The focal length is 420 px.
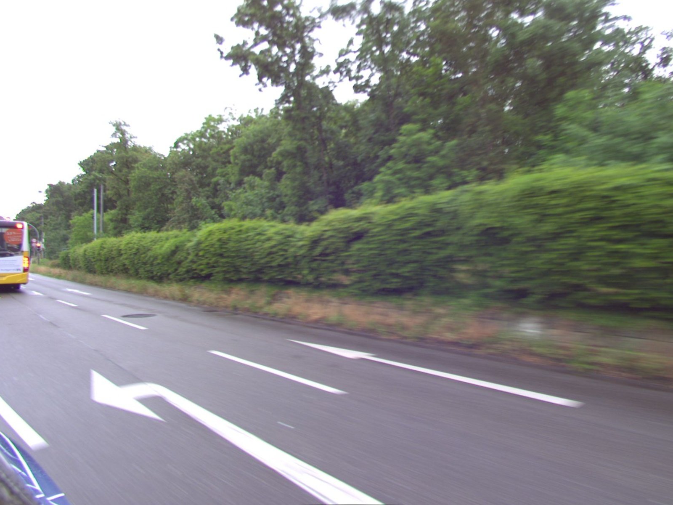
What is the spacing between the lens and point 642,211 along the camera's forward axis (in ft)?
16.9

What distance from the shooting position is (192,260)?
15371 millimetres

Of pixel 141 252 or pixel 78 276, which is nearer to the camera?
pixel 141 252

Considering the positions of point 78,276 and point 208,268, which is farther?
point 78,276

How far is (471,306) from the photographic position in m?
7.17

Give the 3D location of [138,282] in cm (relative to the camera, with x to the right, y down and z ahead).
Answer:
(-865, 128, 1879)

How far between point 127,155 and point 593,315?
4261 cm

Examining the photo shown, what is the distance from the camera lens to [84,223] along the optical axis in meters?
56.8

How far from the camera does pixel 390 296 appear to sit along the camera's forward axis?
28.4 feet

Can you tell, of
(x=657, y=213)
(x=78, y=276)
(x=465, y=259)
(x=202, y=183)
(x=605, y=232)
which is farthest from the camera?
(x=202, y=183)

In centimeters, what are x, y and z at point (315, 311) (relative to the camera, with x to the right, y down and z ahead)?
(-50, 138, 1010)

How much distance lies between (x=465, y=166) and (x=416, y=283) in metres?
9.03

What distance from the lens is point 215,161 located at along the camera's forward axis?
107ft

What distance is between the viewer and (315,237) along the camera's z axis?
10240mm

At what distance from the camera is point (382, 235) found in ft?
27.7

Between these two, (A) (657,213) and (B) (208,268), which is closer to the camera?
(A) (657,213)

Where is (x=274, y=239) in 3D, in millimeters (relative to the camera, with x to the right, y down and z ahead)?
(-1623, -344, 11175)

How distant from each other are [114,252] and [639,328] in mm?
23137

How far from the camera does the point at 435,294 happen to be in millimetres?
7924

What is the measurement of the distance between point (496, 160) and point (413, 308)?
10219 mm

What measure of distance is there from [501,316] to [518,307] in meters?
0.32

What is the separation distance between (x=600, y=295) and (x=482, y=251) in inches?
75.1

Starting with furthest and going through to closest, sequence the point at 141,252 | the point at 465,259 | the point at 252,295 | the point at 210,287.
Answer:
the point at 141,252, the point at 210,287, the point at 252,295, the point at 465,259
